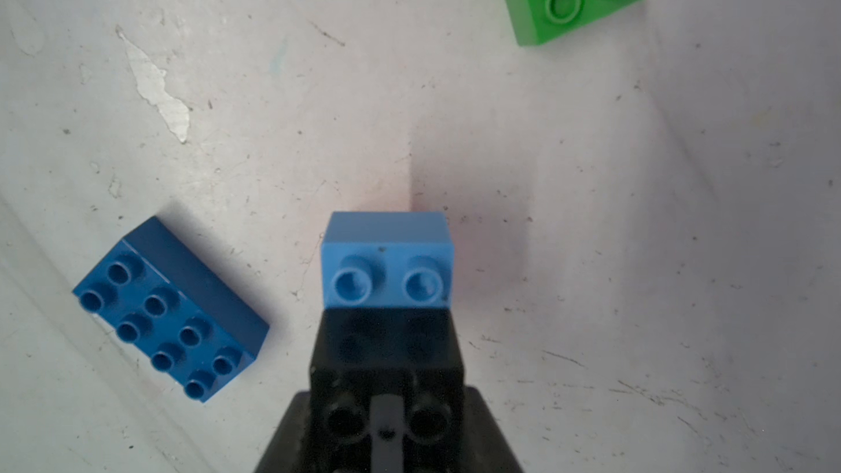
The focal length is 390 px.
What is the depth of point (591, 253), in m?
0.153
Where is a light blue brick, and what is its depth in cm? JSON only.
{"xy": [386, 254], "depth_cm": 9.1}
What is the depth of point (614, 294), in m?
0.158
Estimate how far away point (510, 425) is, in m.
0.181
